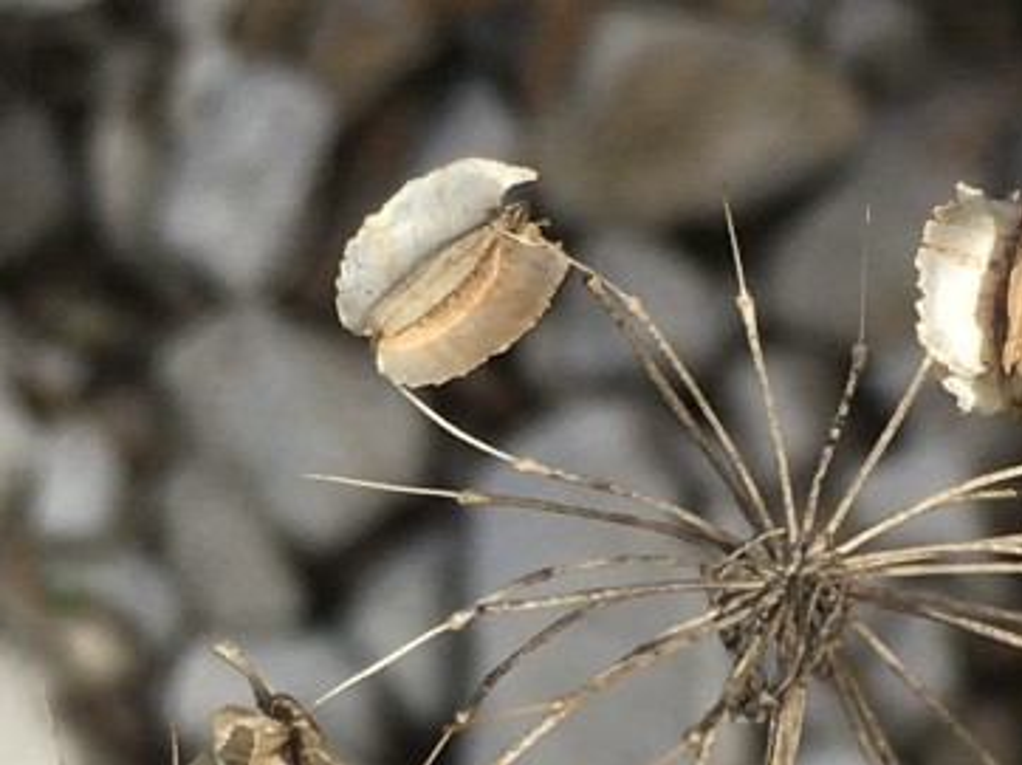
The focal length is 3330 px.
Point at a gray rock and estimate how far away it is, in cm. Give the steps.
Position in the image: (687, 119)
Edge pixels: (534, 139), (856, 103)
Size in the image = √((856 − 534)² + (139 − 103)²) = 324 px
Actual size ≈ 3.6 cm
Distance from the camera = focal length × actual size / size in the image = 3330 × 3.6 / 324 = 37.0 cm
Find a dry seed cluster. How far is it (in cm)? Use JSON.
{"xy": [783, 633], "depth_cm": 12.4}
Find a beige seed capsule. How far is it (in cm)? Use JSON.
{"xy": [447, 272], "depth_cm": 12.9}
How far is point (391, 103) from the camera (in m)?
0.383
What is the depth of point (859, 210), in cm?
35.1
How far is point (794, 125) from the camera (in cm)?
36.4
